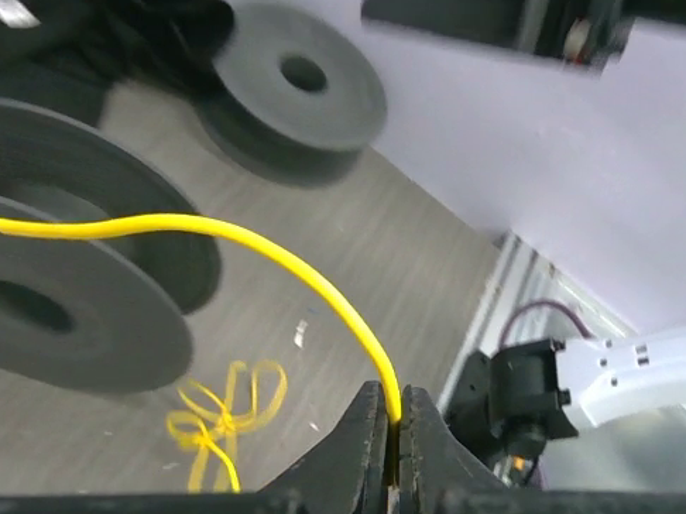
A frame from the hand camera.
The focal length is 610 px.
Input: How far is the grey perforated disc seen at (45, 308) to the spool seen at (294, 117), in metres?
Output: That's roughly 0.319 metres.
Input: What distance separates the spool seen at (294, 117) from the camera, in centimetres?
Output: Approximately 60.0 centimetres.
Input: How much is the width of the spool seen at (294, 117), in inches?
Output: Something like 7.0 inches.
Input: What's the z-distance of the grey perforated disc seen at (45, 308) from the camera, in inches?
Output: Roughly 14.7 inches from the viewpoint.
